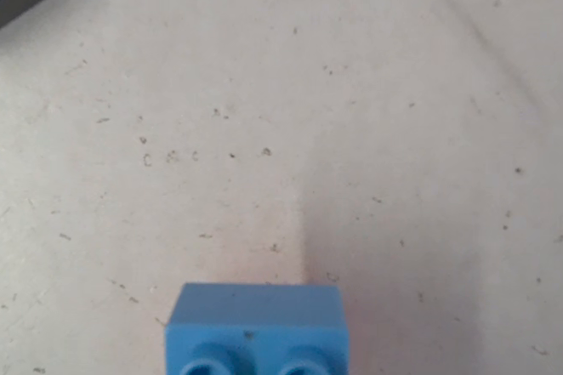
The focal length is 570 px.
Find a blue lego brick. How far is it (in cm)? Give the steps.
Position in the image: (257, 341)
Edge pixels: (166, 351), (348, 356)
Apparent span = sqrt((348 - 166)^2 + (356 - 351)^2) = 182 px
Actual span ≈ 3.0 cm
Distance from the camera = focal length * actual span / apparent span = 570 * 3.0 / 182 = 9.4 cm
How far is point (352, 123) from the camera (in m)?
0.148
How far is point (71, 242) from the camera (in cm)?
15.8
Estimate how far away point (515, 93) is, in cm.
14.4
